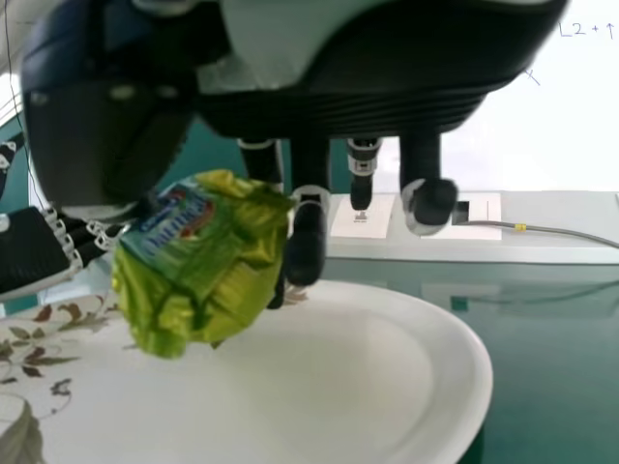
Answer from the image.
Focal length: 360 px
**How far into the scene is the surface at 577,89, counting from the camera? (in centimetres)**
44.1 cm or so.

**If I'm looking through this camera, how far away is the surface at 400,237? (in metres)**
0.482 m.

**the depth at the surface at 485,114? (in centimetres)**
I'd estimate 49.6 cm.

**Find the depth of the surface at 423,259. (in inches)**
Close to 18.3 in.

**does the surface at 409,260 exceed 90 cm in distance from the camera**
No.

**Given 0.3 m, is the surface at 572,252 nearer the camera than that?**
No.

